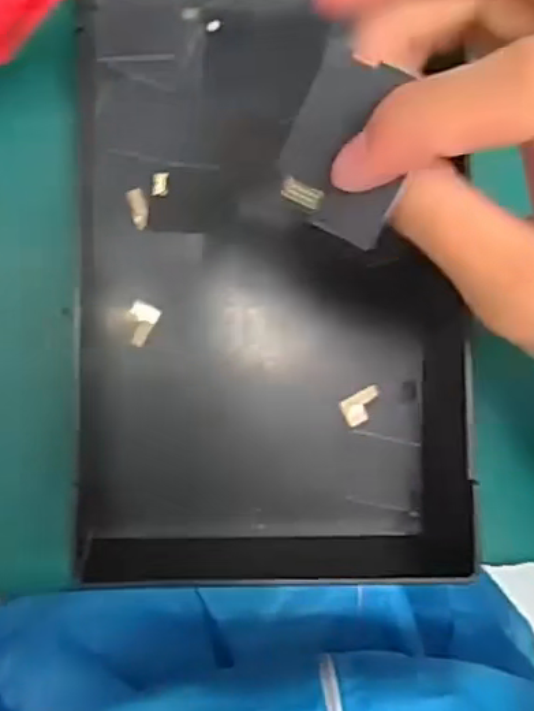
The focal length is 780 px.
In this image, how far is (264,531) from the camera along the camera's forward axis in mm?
362

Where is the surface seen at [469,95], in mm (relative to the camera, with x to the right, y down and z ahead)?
(40, -53, 158)

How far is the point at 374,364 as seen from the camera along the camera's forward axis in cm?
36.8

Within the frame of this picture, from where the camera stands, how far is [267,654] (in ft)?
1.32

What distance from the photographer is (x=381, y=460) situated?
37.1 centimetres

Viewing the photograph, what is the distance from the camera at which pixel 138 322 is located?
13.42 inches

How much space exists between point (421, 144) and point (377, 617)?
0.31 m

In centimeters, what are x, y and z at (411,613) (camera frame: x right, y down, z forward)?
(7.3, 13.3, 43.6)

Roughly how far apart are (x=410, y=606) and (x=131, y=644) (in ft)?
0.48

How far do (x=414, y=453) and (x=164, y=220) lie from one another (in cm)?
15.6

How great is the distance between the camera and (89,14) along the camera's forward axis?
324 millimetres

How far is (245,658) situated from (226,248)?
20.3 centimetres

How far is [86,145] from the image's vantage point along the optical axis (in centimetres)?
33.2

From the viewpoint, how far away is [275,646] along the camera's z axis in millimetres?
406

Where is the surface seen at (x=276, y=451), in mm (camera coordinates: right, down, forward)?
(2, 43, 368)

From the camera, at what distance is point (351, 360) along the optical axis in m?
0.37

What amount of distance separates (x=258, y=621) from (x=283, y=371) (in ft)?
0.44

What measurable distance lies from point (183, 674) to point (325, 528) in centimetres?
11.2
